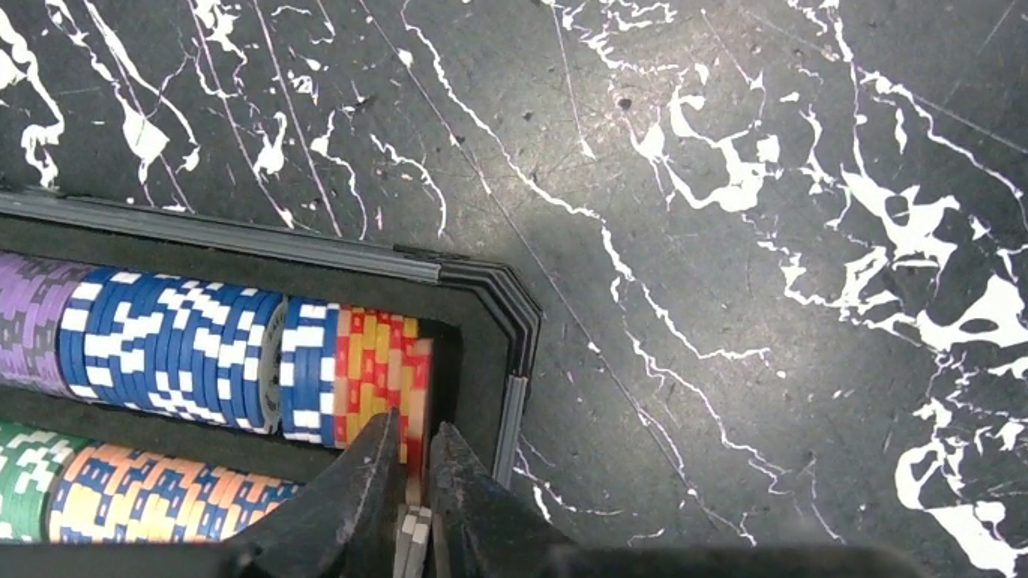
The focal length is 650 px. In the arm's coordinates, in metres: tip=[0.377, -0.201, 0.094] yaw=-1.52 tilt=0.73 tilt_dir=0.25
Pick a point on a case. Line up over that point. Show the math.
Case: pixel (471, 302)
Spot straight below the gripper: (422, 411)
Error right in the picture: about 0.011 m
Error up in the picture: about 0.026 m
Picture right, in the arm's axes = (cos(yaw), sin(yaw)) = (cos(-1.52), sin(-1.52)) = (0.051, -0.999)
Picture up, in the arm's axes = (-sin(yaw), cos(yaw)) = (0.999, 0.051)
Move = error right * picture right + error up * picture up = 0.011 * (0.051, -0.999) + 0.026 * (0.999, 0.051) = (0.027, -0.010) m
Target = tip + move = (0.377, -0.201) + (0.027, -0.010) = (0.404, -0.211) m
Length of the move = sqrt(0.027^2 + (-0.010)^2) = 0.029 m
Lined up before the move (within 0.02 m)? 0.029 >= 0.02, so no
